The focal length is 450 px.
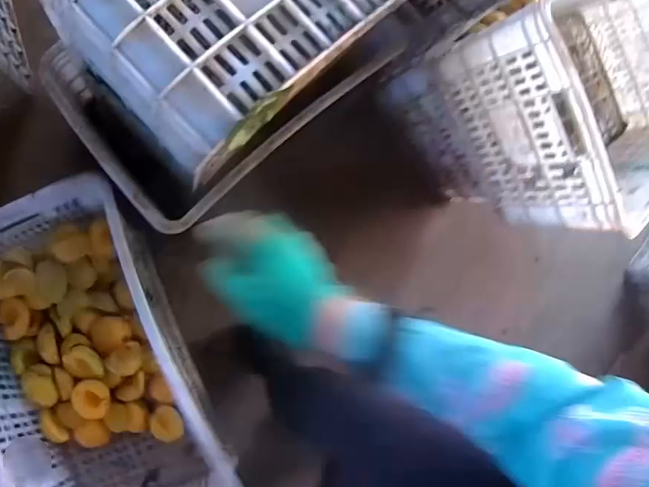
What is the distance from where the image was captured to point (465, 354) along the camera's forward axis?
1.001 feet

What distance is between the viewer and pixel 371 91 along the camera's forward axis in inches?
37.19

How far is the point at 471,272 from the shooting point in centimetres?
113.3

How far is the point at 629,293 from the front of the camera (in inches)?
52.56

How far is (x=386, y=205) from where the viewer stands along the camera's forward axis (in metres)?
1.087

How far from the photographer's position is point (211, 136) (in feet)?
1.289

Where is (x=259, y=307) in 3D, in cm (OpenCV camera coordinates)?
(-5.0, 4.8, 34.2)

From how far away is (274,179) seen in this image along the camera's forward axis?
1.149m

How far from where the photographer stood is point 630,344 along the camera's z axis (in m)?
1.413

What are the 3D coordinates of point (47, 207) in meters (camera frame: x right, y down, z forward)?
(-0.436, -0.055, 0.611)

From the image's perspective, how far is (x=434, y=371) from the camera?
1.008 feet

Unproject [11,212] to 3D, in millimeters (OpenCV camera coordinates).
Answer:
(-485, -46, 573)
